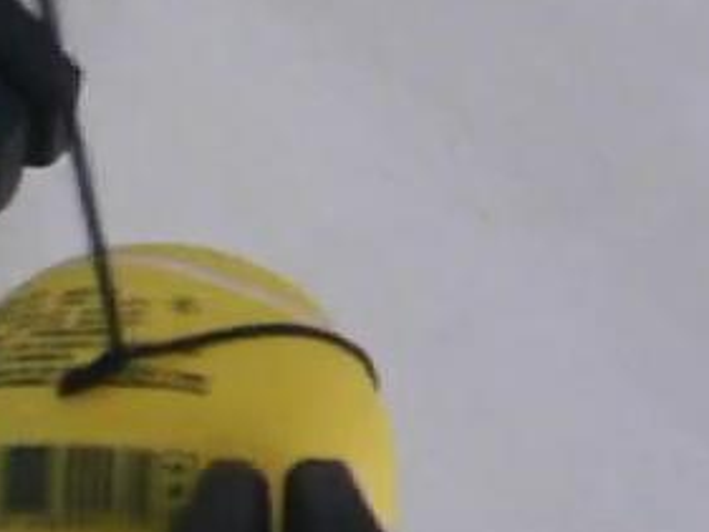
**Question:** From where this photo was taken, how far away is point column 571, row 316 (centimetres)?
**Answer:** Approx. 26.5 centimetres.

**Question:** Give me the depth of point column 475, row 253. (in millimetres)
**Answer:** Approx. 275 millimetres.

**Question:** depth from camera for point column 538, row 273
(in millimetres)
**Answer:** Approx. 271 millimetres.

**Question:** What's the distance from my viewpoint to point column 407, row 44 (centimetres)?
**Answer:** Approx. 31.2 centimetres.

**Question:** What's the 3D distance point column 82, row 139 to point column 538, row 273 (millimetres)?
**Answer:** Approx. 112 millimetres.

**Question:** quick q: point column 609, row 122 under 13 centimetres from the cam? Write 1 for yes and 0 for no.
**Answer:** 0

